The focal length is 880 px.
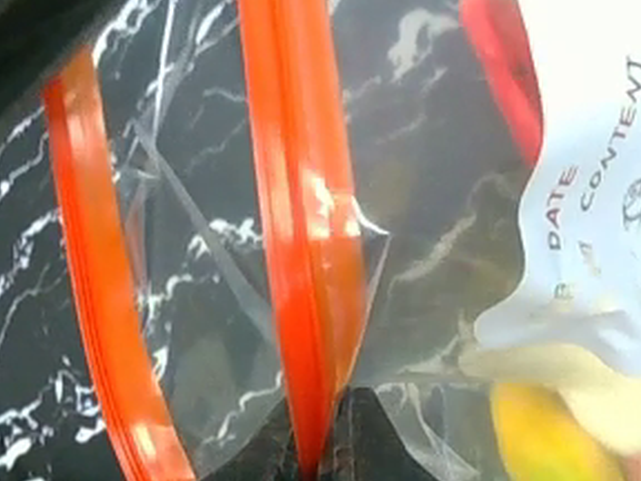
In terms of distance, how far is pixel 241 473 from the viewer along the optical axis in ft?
0.33

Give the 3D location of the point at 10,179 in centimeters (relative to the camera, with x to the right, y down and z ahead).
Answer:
(-19.2, -3.7, 55.8)

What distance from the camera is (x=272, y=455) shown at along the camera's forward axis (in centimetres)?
10.8

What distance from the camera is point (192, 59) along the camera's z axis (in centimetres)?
50.8

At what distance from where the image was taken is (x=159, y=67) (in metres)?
0.52

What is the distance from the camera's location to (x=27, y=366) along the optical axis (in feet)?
1.71

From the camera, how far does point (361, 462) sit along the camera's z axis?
10.3 centimetres

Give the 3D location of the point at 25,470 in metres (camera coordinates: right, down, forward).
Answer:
(-0.169, 0.133, 0.504)

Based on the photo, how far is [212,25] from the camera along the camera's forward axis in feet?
1.66

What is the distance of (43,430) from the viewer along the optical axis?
504 millimetres

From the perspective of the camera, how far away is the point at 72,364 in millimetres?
504
